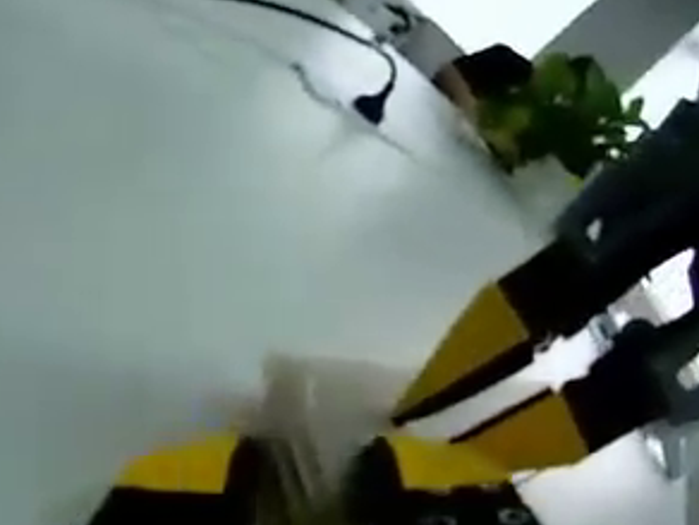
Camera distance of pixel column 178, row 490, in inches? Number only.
3
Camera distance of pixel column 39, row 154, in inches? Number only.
5
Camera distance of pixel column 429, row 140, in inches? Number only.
27
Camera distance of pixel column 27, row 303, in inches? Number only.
4
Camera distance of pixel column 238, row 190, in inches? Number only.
9
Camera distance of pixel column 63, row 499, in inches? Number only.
3
